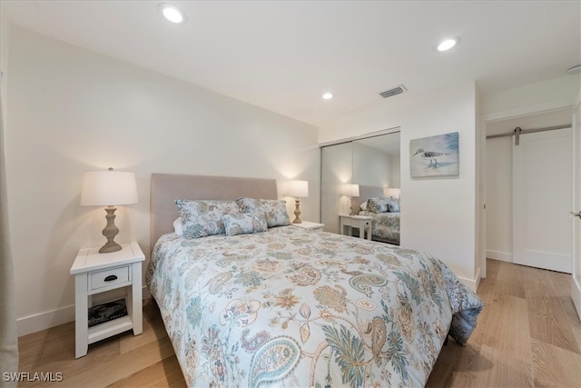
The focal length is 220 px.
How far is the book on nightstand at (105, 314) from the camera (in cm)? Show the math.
Edges: (87, 318), (126, 306)
Actual size ≈ 32.5 cm
Apparent size = √((126 - 87)² + (318 - 306)²) = 41 px
Distance = focal length × actual size / apparent size = 220 × 32.5 / 41 = 174.4 cm
